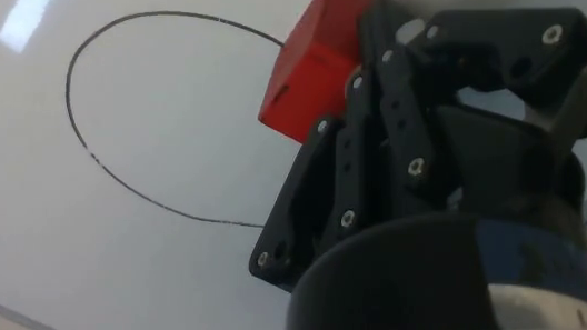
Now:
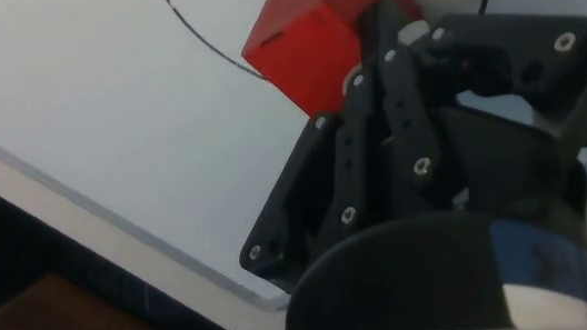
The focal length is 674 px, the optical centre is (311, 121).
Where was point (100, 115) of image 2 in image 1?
[49, 255]
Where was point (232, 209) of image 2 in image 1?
[179, 327]
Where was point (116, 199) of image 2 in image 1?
[71, 326]
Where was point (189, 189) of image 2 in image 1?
[137, 312]
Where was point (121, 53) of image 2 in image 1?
[63, 205]
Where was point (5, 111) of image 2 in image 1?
out of view
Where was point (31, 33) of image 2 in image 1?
out of view
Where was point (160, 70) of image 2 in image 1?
[98, 216]
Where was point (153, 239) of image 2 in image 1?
out of view
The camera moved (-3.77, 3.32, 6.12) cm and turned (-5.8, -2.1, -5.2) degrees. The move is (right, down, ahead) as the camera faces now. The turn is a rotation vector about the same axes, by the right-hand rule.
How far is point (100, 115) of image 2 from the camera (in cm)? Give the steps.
Same point in image 1: (49, 255)
Lens distortion: small
Without the rotation = (49, 255) rotated by (5.8, 2.1, 5.2) degrees = (73, 162)
Parallax in y = 162 - 115 = 47 px
Pixels from centre = 162 - 121 = 41 px
Depth = (focal length * move down - pixels from centre * move ahead) / parallax = (674 * 3.32 - 41 * 6.12) / 47 = (2237.68 - 250.92) / 47 = 1986.76 / 47 = 42.3 cm
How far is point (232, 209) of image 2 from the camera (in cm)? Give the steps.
Same point in image 1: (179, 327)
Lens distortion: small
Without the rotation = (179, 327) rotated by (5.8, 2.1, 5.2) degrees = (193, 242)
Parallax in x = 193 - 232 = -39 px
Pixels from centre = 193 - 311 = -118 px
Depth = (focal length * move right - pixels from centre * move ahead) / parallax = (674 * (-3.77) - (-118) * 6.12) / (-39) = (-2540.98 - (-722.16)) / (-39) = -1818.82 / (-39) = 46.6 cm
